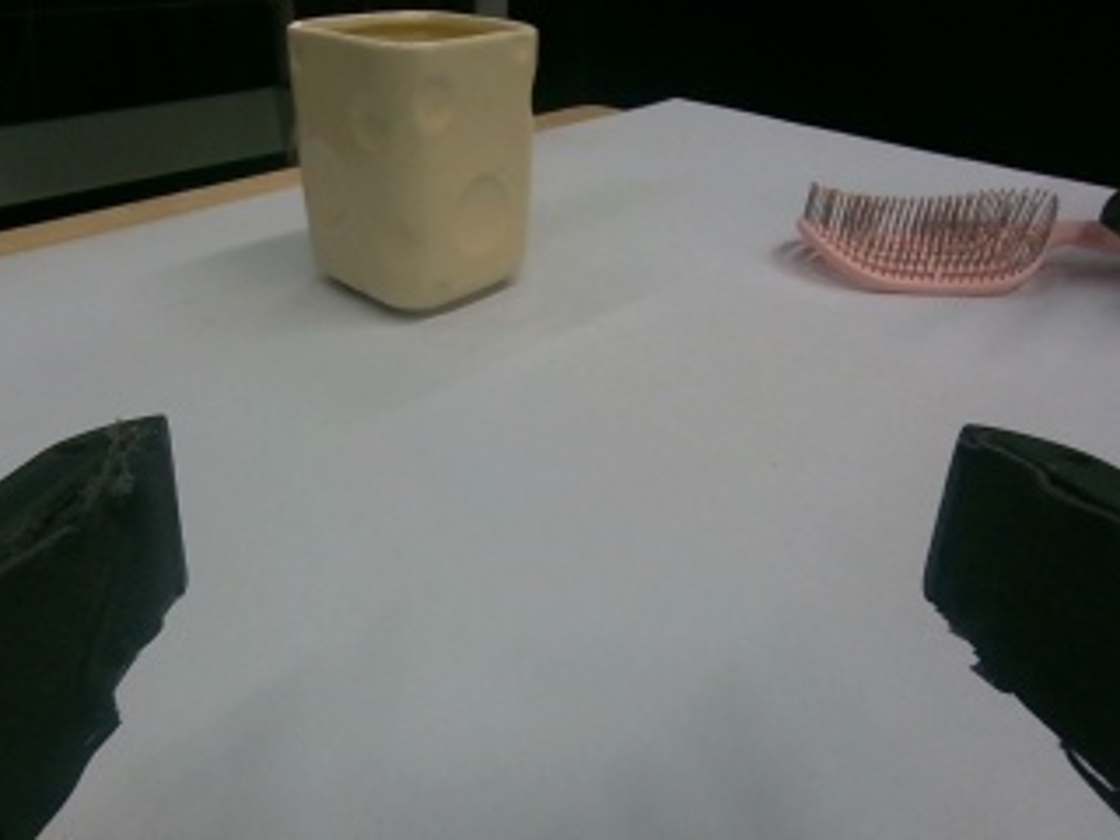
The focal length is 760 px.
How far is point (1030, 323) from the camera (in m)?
0.342
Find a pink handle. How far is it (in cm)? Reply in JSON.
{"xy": [1083, 236], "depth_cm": 39.0}
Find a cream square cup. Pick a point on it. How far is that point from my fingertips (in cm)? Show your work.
Where the fingertips would meet: pixel (547, 471), depth ≈ 11.4 cm
Cream square cup: pixel (414, 78), depth ≈ 27.3 cm
Ahead = object depth − fingertip depth = 27.3 − 11.4 = 15.9 cm
Right of the fingertips ≈ -3.4 cm
Down from the fingertips ≈ -13.1 cm
Total distance = √(ahead² + right² + down²) = √(15.9² + (-3.4)² + (-13.1)²) = 20.9 cm
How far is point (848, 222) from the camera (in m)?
0.377
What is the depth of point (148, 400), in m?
0.277
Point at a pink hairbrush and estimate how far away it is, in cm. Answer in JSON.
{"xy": [964, 243], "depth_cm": 37.2}
